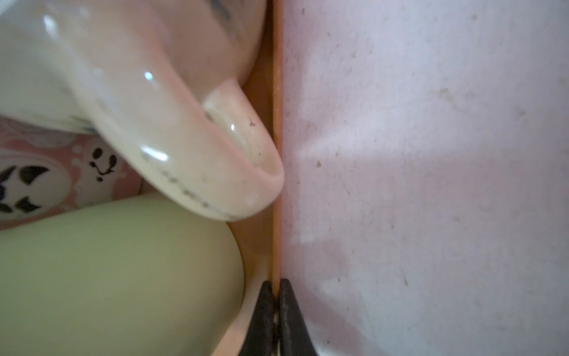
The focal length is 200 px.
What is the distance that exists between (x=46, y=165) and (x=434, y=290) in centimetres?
15.6

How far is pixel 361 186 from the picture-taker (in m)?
0.08

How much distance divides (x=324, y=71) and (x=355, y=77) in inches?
0.50

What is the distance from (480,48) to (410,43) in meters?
0.02

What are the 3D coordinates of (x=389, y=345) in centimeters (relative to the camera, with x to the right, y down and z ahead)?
(5.0, 6.8, 8.5)

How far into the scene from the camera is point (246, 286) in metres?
0.10

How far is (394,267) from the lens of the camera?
82 mm

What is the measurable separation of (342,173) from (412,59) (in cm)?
4.6

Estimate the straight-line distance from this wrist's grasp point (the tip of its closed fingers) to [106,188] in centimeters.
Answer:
9.2

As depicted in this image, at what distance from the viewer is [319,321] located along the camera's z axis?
94mm

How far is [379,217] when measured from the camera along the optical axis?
8.2 cm

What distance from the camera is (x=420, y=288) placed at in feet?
0.26

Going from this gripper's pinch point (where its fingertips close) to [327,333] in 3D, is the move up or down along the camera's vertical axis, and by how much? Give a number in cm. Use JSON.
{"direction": "down", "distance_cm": 1.8}

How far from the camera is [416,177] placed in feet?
0.25

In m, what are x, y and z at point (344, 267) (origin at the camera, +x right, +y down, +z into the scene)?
(0.032, 0.038, 0.088)

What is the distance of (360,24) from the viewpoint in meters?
0.08

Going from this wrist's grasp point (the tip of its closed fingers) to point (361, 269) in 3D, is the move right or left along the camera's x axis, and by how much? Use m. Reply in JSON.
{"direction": "right", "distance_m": 0.040}

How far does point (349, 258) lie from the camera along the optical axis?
0.09 metres

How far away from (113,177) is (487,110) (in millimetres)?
156

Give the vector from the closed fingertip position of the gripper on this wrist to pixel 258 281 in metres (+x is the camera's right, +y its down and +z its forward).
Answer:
(-0.006, -0.001, 0.006)

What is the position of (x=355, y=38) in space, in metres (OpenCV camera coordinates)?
(0.032, -0.050, 0.077)

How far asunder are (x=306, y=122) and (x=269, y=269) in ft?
0.22
